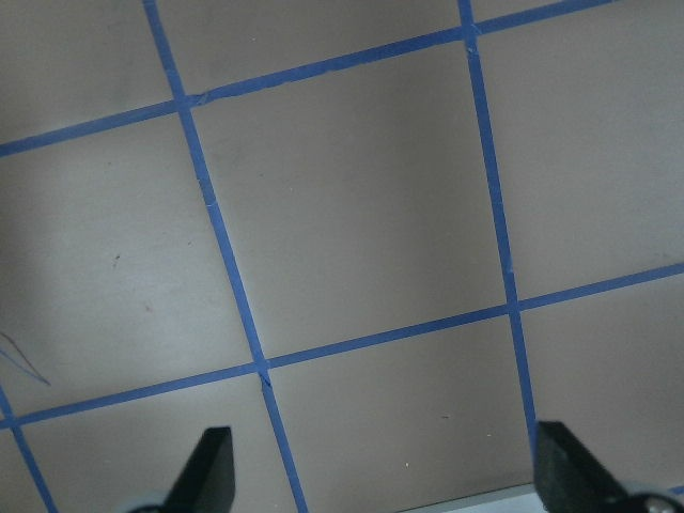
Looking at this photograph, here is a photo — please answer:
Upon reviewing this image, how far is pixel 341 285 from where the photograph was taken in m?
0.45

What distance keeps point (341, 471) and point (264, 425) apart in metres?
0.09

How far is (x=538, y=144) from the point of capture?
1.374ft

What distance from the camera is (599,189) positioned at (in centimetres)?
43.0

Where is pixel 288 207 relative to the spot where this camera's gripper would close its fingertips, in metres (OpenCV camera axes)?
(-0.063, -0.099, 0.267)

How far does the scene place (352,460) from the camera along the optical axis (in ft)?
1.61

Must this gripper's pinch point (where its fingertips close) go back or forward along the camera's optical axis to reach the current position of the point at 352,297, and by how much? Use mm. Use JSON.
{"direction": "forward", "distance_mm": 289}

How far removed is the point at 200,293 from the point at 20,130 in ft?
0.65

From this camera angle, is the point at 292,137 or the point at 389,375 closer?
the point at 292,137

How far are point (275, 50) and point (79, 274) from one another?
258mm

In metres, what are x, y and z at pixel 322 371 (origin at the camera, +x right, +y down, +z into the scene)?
(-0.025, 0.112, 0.466)

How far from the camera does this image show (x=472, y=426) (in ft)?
1.59

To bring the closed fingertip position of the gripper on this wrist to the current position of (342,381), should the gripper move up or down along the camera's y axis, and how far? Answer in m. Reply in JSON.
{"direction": "down", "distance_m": 0.061}

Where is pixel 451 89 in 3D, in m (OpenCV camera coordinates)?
(0.085, -0.135, 0.406)

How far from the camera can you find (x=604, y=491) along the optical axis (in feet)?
0.36

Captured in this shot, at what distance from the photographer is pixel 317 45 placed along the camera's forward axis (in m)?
0.40

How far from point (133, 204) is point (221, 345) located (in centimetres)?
14.8

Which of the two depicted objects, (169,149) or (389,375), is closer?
(169,149)

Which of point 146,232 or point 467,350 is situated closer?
point 146,232

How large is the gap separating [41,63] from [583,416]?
22.71 inches

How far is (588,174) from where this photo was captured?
42.6 centimetres

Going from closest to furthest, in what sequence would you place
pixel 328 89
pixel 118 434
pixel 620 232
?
pixel 328 89 → pixel 620 232 → pixel 118 434

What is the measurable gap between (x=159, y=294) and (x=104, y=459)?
0.605ft

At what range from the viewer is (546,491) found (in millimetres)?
137

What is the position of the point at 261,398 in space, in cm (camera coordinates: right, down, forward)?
(-8.3, 13.8, 47.1)

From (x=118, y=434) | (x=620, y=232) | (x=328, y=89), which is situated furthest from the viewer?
(x=118, y=434)

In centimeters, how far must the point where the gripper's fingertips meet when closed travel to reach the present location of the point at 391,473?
37.5
